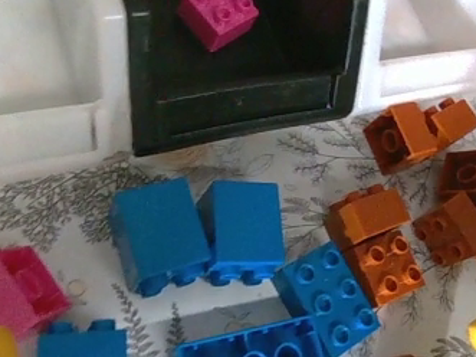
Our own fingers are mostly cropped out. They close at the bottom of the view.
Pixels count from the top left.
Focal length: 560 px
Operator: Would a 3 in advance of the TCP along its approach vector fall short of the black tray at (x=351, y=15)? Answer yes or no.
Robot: Yes.
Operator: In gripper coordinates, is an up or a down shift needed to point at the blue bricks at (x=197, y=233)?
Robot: Down.
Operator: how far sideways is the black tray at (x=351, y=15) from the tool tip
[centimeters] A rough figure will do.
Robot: Right 3 cm.
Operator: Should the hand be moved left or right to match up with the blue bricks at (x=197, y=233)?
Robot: Left.
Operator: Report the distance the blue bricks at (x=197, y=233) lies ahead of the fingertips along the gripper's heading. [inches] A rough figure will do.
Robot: 5 in.
